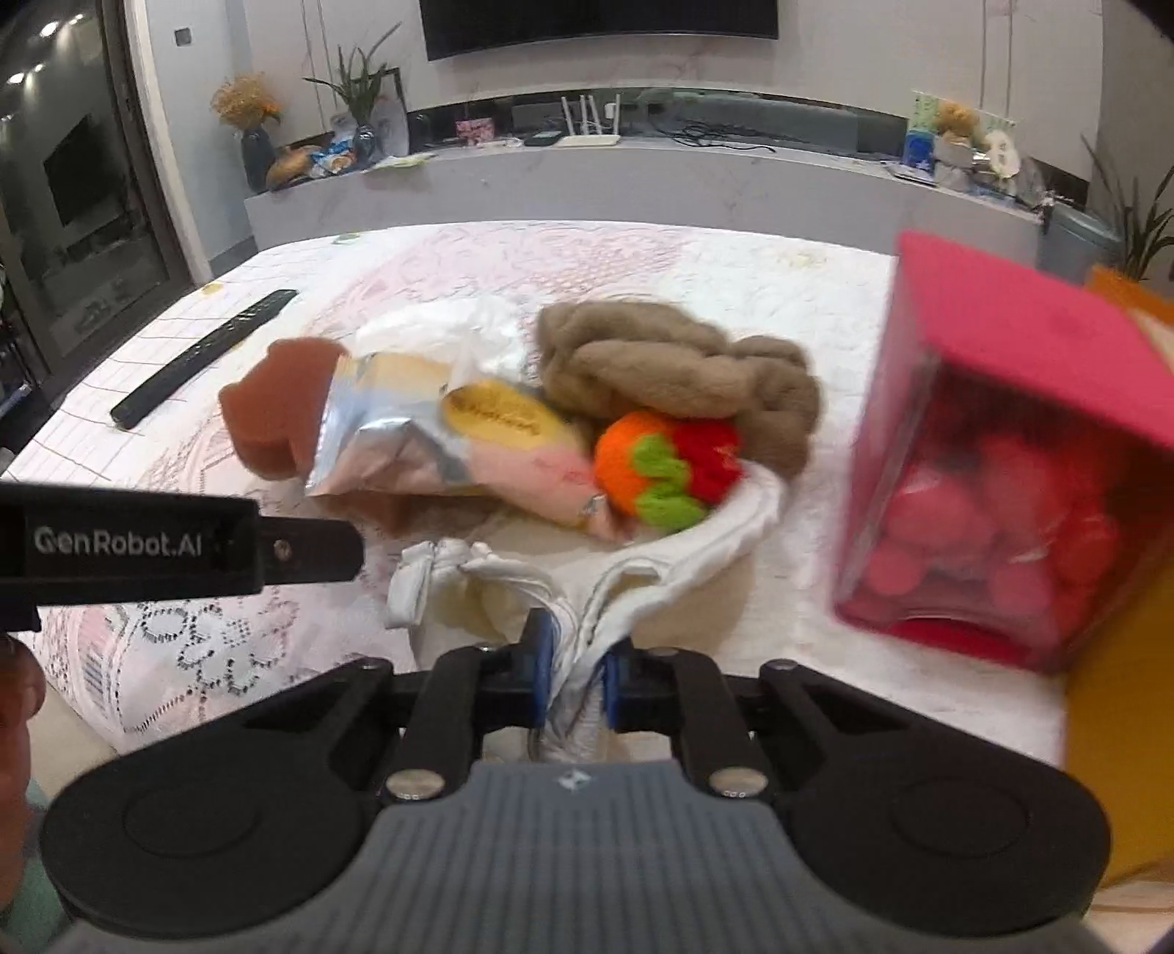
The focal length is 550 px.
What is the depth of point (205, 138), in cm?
161.7
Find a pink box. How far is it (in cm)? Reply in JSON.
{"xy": [1028, 441], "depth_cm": 11.7}
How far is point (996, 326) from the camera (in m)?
0.119
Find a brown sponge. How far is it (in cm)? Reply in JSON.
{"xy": [276, 408], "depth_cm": 21.8}
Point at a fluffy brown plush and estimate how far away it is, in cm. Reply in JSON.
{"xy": [676, 368], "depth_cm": 18.7}
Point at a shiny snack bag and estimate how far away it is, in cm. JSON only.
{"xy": [448, 441], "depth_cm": 19.0}
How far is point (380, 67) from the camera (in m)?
1.471
